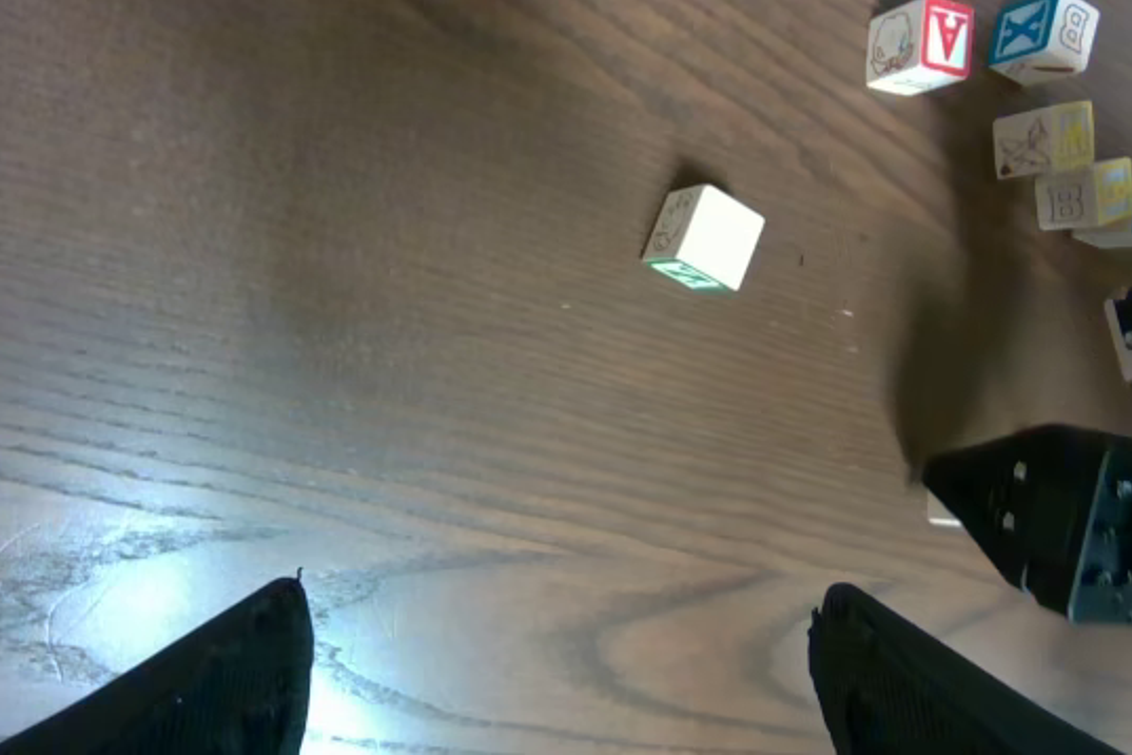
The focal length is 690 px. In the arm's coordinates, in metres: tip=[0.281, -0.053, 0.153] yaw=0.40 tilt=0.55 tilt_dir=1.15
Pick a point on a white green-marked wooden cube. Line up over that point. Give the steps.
White green-marked wooden cube: at (707, 230)
Going straight down, the gripper lands at: (373, 430)
Gap right in the picture ≈ 0.115 m
Gap up in the picture ≈ 0.073 m
Picture right, in the arm's axes = (cos(yaw), sin(yaw)) = (cos(0.40), sin(0.40)) = (0.921, 0.389)
Picture up, in the arm's axes = (-sin(yaw), cos(yaw)) = (-0.389, 0.921)
Move = gap right · picture right + gap up · picture up = 0.115 · (0.921, 0.389) + 0.073 · (-0.389, 0.921) = (0.078, 0.112) m
Target = tip + move = (0.281, -0.053) + (0.078, 0.112) = (0.359, 0.059) m
Length of the move = √(0.078² + 0.112²) = 0.136 m
Already lined up (within 0.02 m)? 0.136 ≥ 0.02, so no
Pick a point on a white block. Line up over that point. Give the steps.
White block: at (922, 34)
Going straight down, the gripper lands at: (373, 430)
Gap right in the picture ≈ 0.221 m
Gap up in the picture ≈ 0.160 m
Picture right, in the arm's axes = (cos(yaw), sin(yaw)) = (cos(0.40), sin(0.40)) = (0.921, 0.389)
Picture up, in the arm's axes = (-sin(yaw), cos(yaw)) = (-0.389, 0.921)
Move = gap right · picture right + gap up · picture up = 0.221 · (0.921, 0.389) + 0.160 · (-0.389, 0.921) = (0.141, 0.233) m
Target = tip + move = (0.281, -0.053) + (0.141, 0.233) = (0.422, 0.180) m
Length of the move = √(0.141² + 0.233²) = 0.272 m
Already lined up (within 0.02 m)? 0.272 ≥ 0.02, so no
